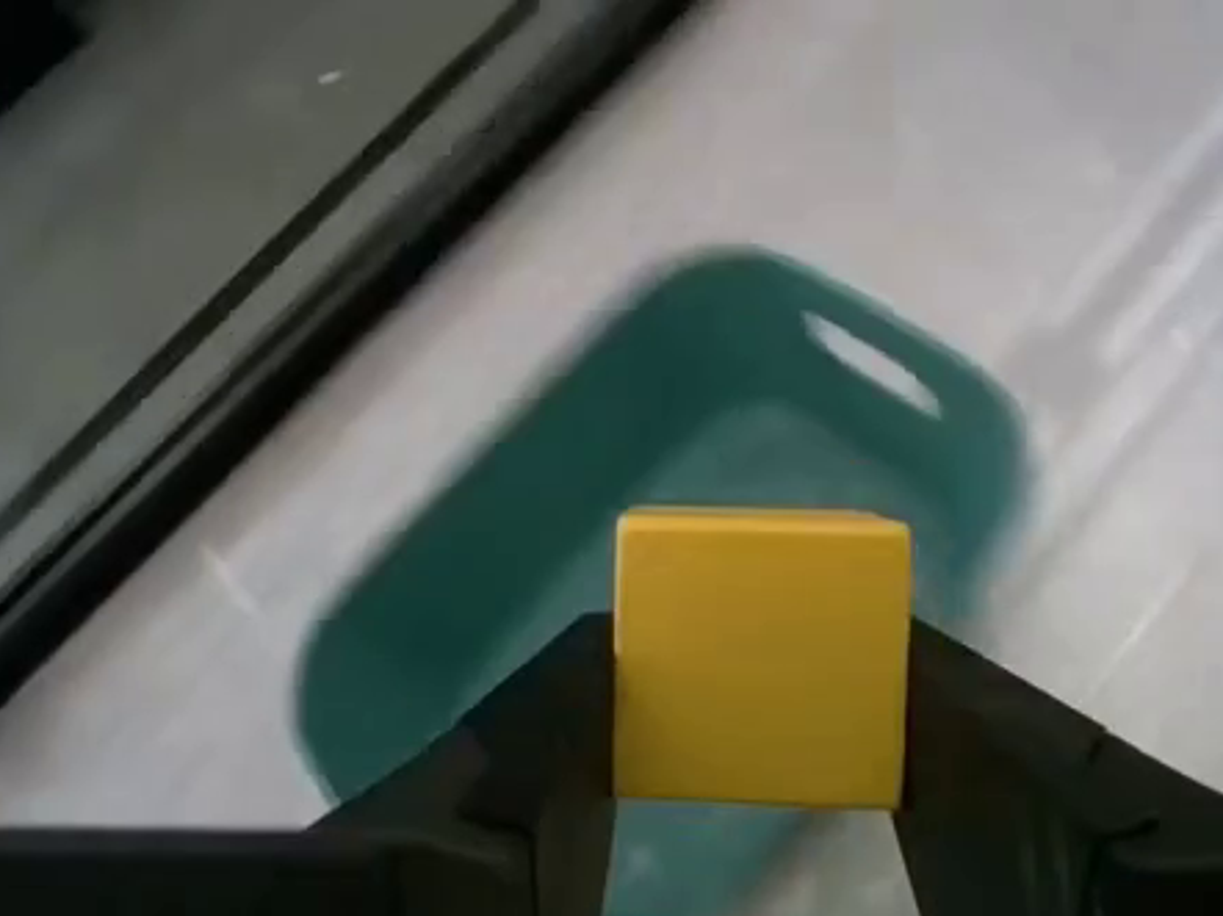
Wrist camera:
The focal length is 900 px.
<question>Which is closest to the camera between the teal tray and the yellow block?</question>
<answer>the yellow block</answer>
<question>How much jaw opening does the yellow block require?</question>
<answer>29 millimetres</answer>
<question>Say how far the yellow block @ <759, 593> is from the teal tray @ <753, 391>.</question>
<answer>166 millimetres</answer>
